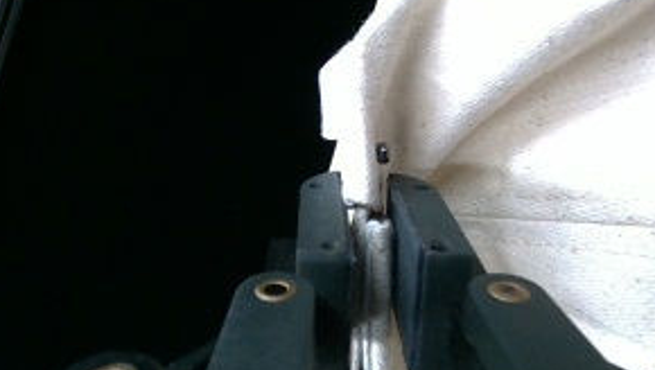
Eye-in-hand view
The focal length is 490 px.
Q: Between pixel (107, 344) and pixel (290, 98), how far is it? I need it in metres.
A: 0.79
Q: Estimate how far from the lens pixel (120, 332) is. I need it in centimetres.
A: 120
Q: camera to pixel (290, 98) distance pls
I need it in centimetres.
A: 138
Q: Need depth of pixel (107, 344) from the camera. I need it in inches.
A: 47
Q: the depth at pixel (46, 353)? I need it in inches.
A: 44
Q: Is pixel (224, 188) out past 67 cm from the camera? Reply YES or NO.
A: YES
